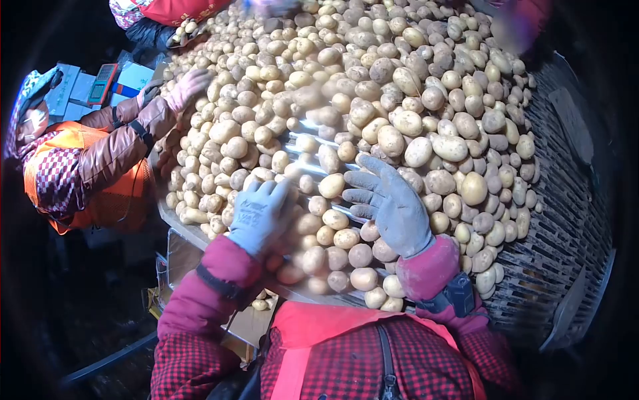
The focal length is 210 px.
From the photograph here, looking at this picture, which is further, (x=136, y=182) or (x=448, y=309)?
(x=136, y=182)

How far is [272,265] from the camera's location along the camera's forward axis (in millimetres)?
422

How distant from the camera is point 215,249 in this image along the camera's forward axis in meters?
0.28

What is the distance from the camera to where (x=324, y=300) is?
1.248 feet

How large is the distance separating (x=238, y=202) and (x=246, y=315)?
1.647 feet

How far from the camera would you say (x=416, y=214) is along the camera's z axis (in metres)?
0.23

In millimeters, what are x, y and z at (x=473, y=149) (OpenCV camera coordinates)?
(260, -87, 253)

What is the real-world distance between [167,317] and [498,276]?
617 mm

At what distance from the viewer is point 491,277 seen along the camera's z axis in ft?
0.87

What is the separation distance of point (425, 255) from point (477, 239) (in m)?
0.14

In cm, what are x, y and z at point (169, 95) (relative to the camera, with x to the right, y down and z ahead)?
(-37.7, -27.9, 38.0)

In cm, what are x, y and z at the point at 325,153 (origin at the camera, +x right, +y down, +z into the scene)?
(2.1, -9.2, 37.3)

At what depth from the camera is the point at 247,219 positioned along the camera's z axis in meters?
0.31

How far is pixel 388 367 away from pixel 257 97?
1.715 ft

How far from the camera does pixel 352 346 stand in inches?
6.35

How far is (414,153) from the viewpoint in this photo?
0.29 m

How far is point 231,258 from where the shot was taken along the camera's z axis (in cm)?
27.5

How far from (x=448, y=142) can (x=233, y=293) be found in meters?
0.41

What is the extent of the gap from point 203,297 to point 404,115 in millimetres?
419

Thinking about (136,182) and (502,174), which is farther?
(136,182)
